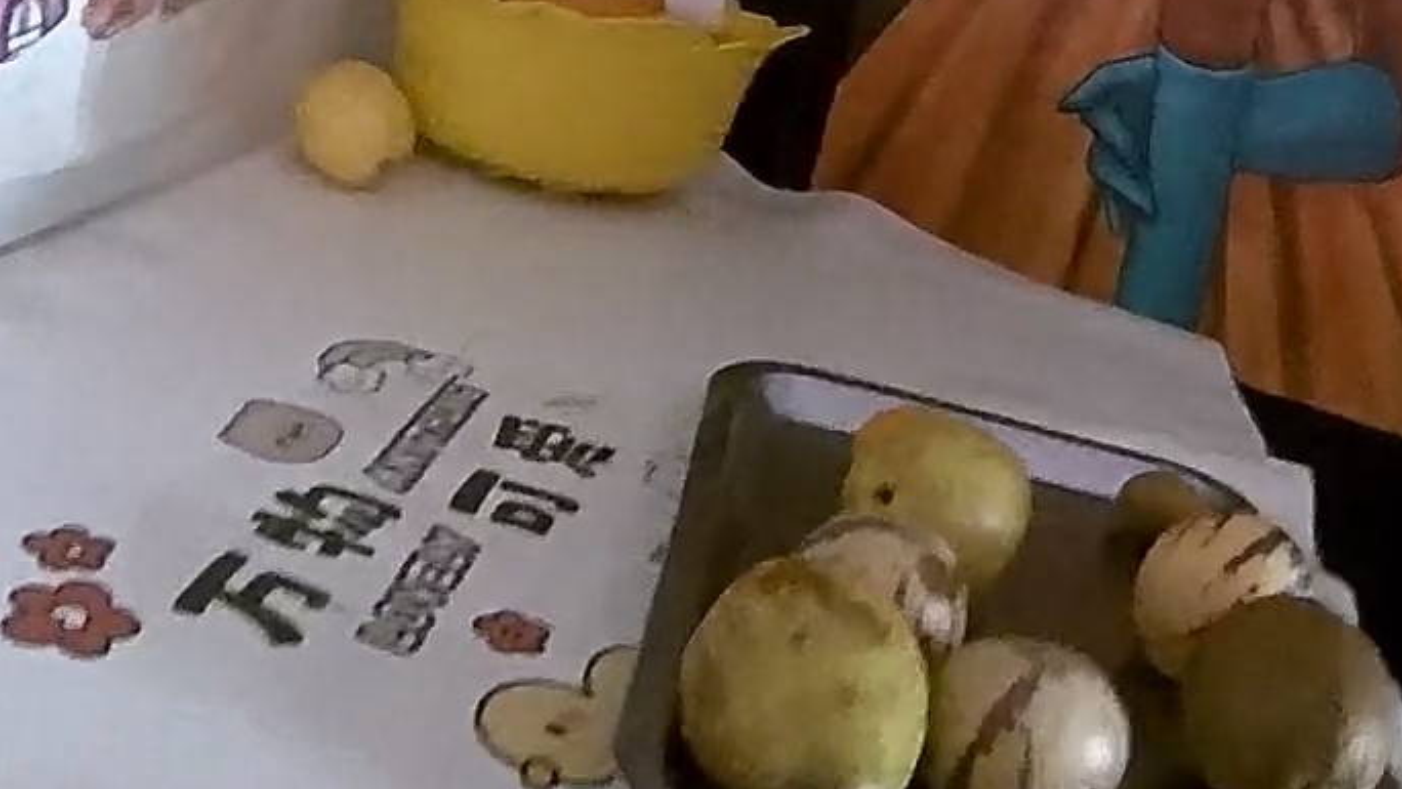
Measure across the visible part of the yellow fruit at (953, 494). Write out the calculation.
Actual size ≈ 5.5 cm
Opposite edges: (855, 433), (1022, 537)
Size in pixels = √((1022 - 855)² + (537 - 433)²) = 197 px
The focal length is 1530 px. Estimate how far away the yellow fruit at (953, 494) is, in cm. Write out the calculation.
Depth = focal length · actual size / size in pixels = 1530 · 5.5 / 197 = 42.7 cm
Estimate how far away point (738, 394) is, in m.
0.515
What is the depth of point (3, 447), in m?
0.389
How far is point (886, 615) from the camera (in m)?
0.304
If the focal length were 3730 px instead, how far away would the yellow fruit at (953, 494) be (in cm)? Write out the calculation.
Depth = focal length · actual size / size in pixels = 3730 · 5.5 / 197 = 104.1 cm
